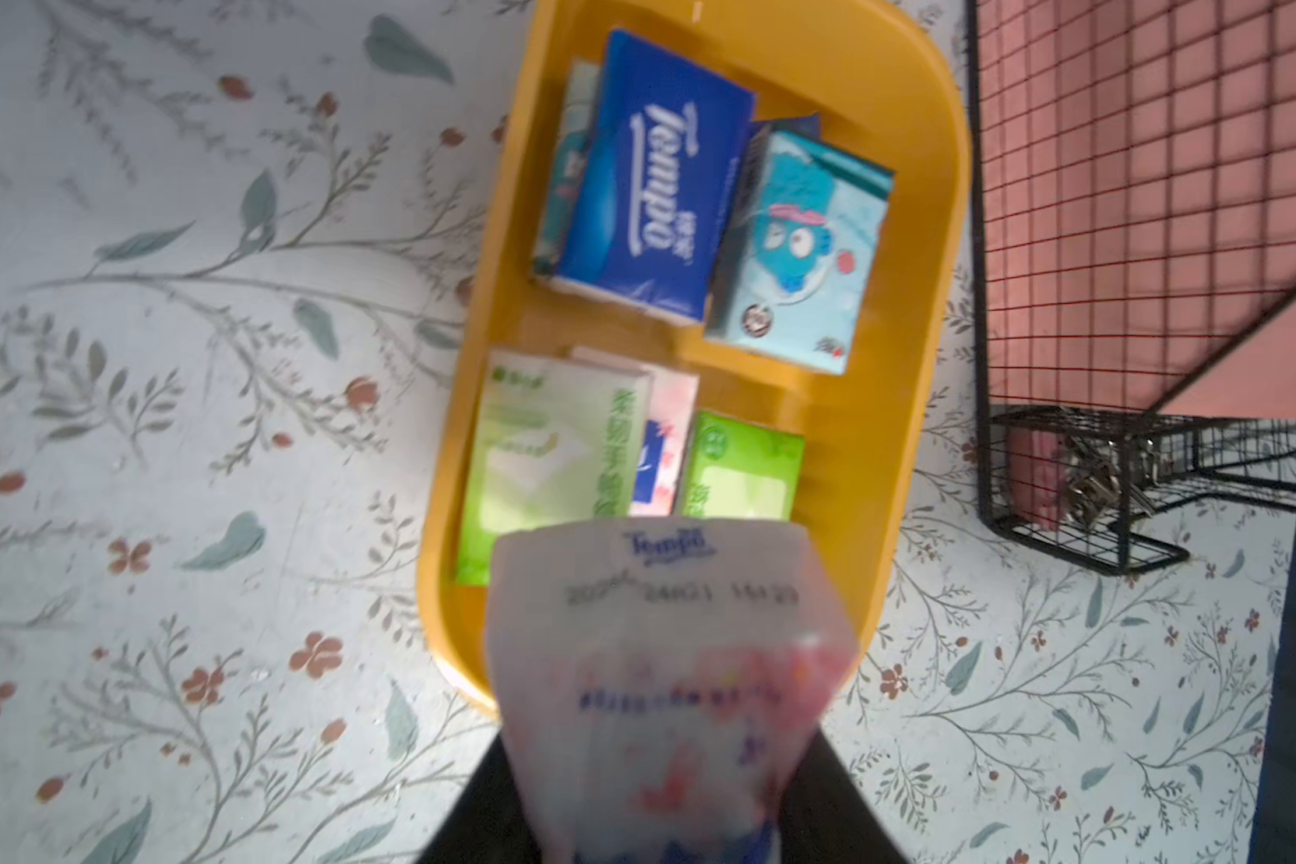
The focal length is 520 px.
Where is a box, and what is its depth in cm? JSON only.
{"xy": [668, 141], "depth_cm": 16.0}
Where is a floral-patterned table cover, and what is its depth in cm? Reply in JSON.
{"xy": [206, 115], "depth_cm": 17.6}
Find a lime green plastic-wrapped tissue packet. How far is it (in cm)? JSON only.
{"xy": [741, 476], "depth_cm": 20.8}
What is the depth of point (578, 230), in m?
0.158
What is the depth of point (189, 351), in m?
0.179
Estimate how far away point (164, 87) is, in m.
0.172
